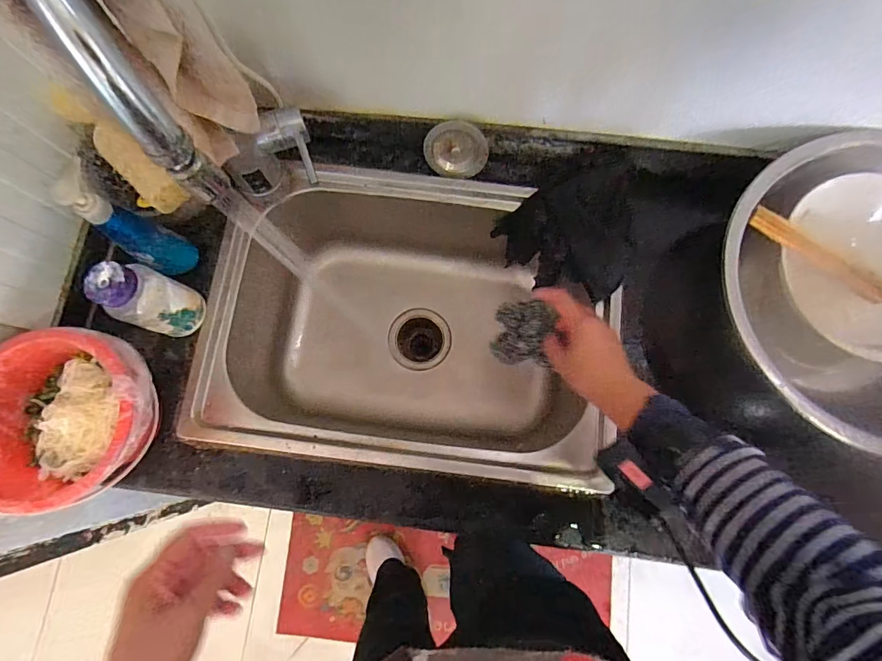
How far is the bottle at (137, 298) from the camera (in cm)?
50.3
